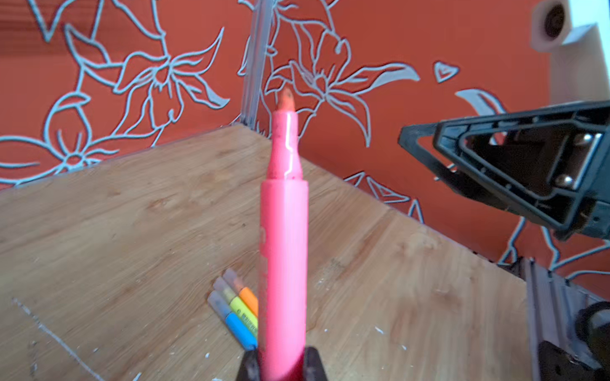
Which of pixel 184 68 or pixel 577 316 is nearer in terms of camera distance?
pixel 577 316

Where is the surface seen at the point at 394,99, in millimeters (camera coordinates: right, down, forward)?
(188, -183, 642)

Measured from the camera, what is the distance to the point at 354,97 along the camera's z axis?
68.2cm

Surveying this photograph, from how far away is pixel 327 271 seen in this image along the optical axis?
434 millimetres

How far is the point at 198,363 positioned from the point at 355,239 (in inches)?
12.57

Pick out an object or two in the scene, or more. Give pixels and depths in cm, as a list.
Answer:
- pink pen (284, 244): 8.5 cm

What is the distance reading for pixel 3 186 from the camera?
1.312 ft

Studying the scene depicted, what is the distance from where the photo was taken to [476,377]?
364 mm

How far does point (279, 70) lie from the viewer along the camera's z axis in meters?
0.758

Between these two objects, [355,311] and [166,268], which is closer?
[166,268]

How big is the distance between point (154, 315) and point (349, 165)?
55.9 cm

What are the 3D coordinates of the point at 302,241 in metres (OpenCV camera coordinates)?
(-0.001, 0.015, 0.088)

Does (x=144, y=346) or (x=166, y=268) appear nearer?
(x=144, y=346)

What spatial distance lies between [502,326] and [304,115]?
1.880 feet

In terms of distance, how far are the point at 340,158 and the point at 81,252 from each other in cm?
58.2

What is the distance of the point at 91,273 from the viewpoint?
1.049 feet

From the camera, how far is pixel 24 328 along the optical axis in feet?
0.836

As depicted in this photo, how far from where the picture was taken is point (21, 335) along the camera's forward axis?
9.83 inches
